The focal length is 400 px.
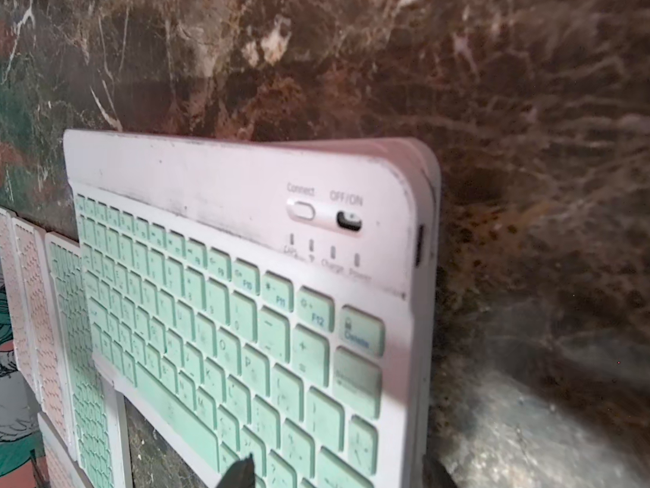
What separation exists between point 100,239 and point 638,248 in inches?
9.98

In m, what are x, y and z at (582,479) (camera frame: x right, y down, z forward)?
(0.063, 0.053, 0.096)

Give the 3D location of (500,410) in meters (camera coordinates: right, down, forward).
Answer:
(0.048, 0.042, 0.108)

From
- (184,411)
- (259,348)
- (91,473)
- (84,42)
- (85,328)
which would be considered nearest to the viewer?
(259,348)

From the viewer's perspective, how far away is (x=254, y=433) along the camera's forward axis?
144 millimetres

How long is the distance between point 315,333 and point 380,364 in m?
0.022

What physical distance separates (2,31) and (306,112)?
0.452m

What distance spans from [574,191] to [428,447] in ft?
0.272

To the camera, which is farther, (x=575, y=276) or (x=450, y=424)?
(x=450, y=424)

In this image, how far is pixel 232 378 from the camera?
0.151 metres

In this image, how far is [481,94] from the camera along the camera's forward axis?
10.1 centimetres

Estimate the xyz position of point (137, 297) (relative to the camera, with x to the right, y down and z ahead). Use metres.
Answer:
(-0.098, 0.026, 0.211)

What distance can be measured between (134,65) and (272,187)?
163 millimetres

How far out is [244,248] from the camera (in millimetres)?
132

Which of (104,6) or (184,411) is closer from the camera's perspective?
(184,411)

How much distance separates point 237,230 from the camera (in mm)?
134

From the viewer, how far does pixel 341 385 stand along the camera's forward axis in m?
0.108

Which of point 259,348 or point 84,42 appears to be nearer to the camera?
point 259,348

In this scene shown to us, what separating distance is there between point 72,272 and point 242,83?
27.5 centimetres

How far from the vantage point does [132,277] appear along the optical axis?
0.211 m

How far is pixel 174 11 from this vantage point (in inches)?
7.55

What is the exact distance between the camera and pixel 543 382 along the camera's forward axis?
0.325 ft

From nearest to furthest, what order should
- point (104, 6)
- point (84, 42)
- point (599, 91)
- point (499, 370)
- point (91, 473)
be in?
1. point (599, 91)
2. point (499, 370)
3. point (104, 6)
4. point (84, 42)
5. point (91, 473)
